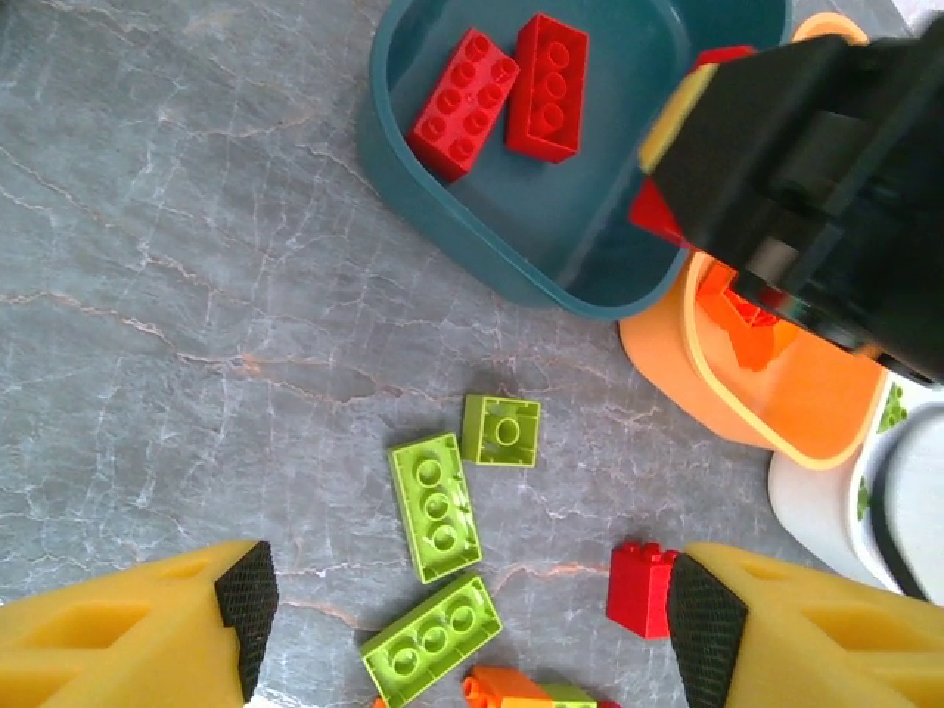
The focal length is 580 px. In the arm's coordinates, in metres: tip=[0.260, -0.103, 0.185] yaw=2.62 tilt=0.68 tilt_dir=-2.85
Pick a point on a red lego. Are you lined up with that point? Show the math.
Red lego: at (645, 589)
Where the gripper would land if lowered straight down: (276, 448)
Gap right in the image ≈ 0.181 m
Gap up in the image ≈ -0.084 m
Image right, in the arm's axes = (cos(yaw), sin(yaw)) = (cos(2.62), sin(2.62)) = (-0.867, 0.498)
Image up, in the arm's axes = (-sin(yaw), cos(yaw)) = (-0.498, -0.867)
Move = gap right × image right + gap up × image up = 0.181 × (-0.867, 0.498) + (-0.084) × (-0.498, -0.867) = (-0.115, 0.163) m
New position = tip + move = (0.260, -0.103) + (-0.115, 0.163) = (0.145, 0.060) m
Distance to move = √((-0.115)² + 0.163²) = 0.199 m
Lined up (within 0.02 m)? 0.199 ≥ 0.02, so no
